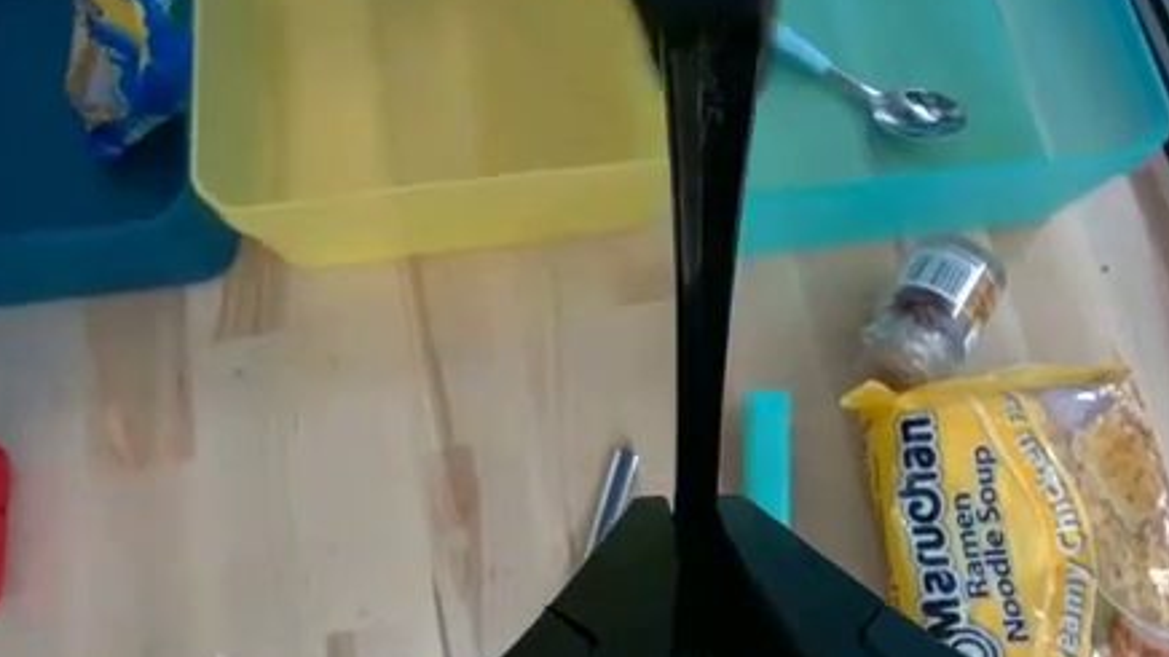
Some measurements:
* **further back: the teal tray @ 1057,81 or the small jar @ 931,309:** teal tray
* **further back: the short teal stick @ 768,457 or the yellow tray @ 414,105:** yellow tray
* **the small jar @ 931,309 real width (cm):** 3.9
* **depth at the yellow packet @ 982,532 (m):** 0.312
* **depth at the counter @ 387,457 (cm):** 35.5
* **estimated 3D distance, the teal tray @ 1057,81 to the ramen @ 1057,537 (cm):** 22.9
